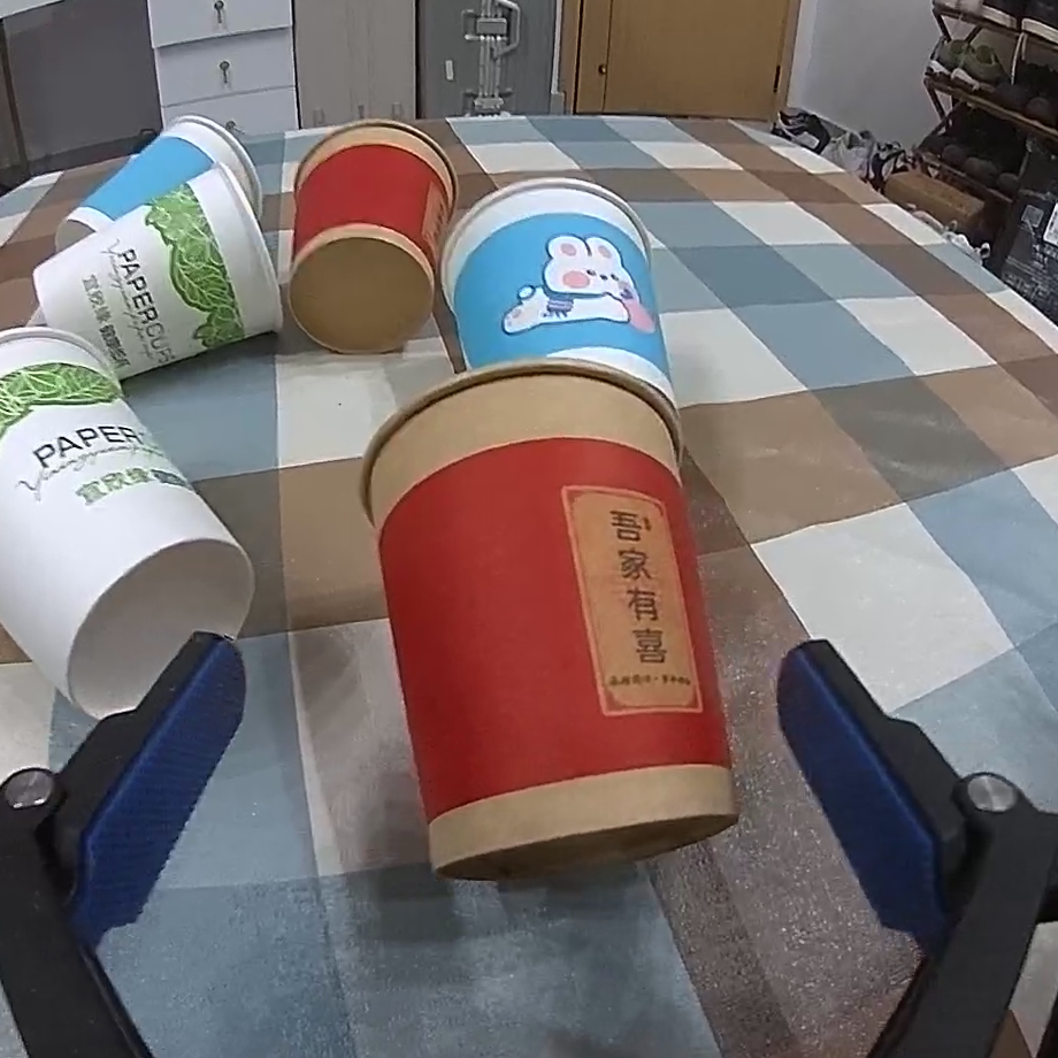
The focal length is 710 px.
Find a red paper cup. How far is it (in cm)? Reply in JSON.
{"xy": [524, 497], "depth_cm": 13.8}
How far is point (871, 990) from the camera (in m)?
0.121
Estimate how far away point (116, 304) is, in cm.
25.6
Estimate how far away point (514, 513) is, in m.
0.137
